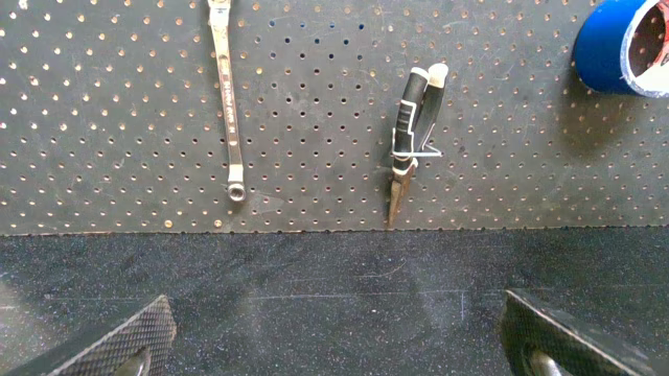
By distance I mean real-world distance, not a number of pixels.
Operator: Find the distance between point x=612, y=112 and point x=47, y=175.
Robot: 57.2cm
Operator: Determine the distance from point x=561, y=98 to point x=213, y=65.
Robot: 33.6cm
Operator: How much further from the lens than point x=365, y=329 is point x=47, y=175?
Robot: 6.2cm
Operator: Of the two, point x=526, y=237 and point x=29, y=78, which is closest to the camera?
Robot: point x=29, y=78
